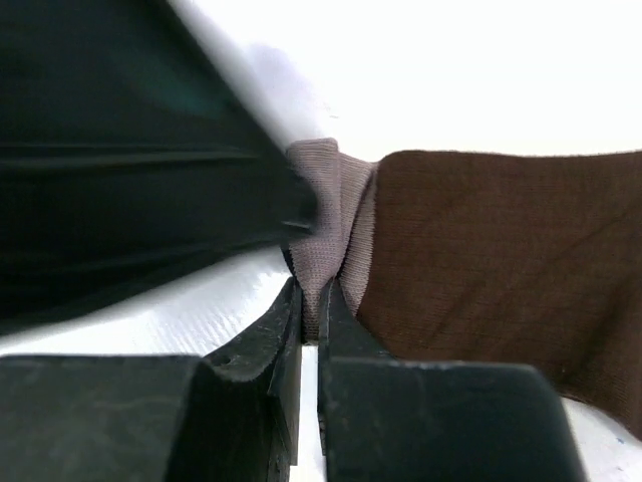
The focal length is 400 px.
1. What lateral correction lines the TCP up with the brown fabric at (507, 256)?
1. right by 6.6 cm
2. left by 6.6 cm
1.
